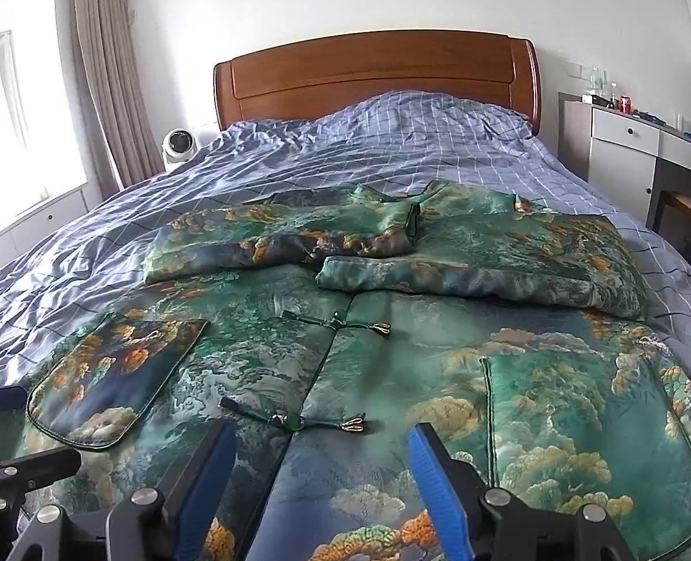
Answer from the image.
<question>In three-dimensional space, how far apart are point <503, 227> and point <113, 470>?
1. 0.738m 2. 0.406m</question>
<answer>2</answer>
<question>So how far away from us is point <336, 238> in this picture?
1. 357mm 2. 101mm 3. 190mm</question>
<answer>1</answer>
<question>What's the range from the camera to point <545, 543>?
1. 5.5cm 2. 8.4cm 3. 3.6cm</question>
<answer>1</answer>
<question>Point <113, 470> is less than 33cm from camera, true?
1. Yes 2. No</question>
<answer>1</answer>
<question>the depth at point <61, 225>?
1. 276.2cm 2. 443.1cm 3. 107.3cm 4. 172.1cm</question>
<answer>4</answer>
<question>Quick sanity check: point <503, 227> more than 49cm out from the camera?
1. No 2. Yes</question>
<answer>1</answer>
